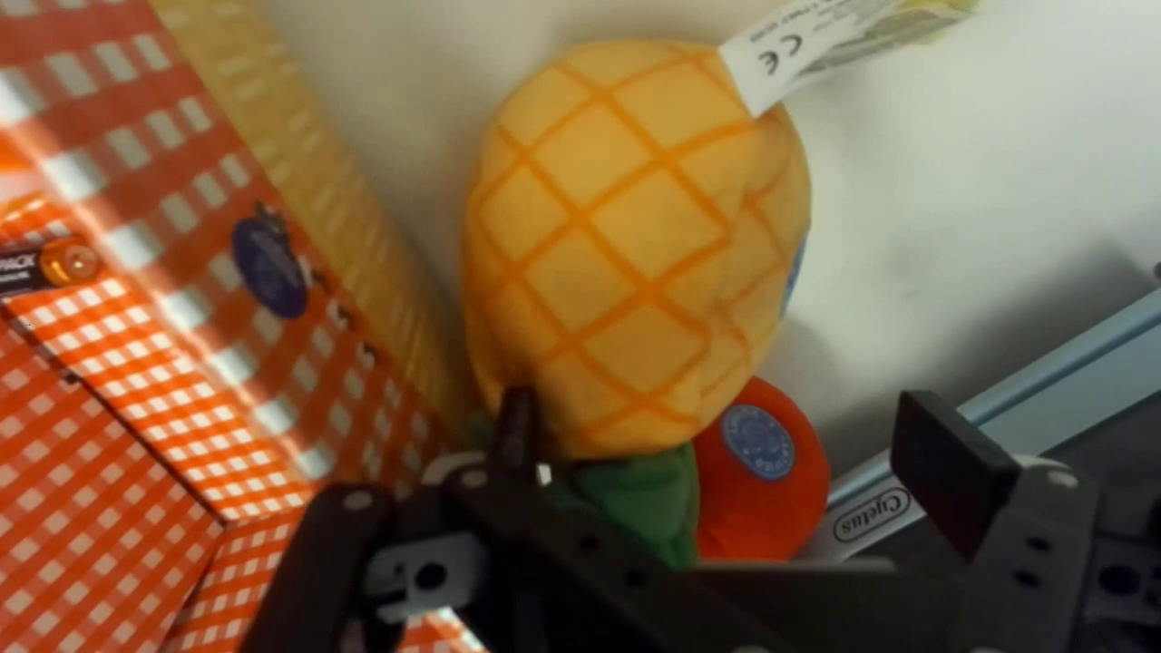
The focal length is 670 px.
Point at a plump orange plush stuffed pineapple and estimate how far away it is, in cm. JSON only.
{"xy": [639, 200], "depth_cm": 13.6}
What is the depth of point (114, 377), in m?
0.22
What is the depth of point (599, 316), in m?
0.14
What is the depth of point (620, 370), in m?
0.14
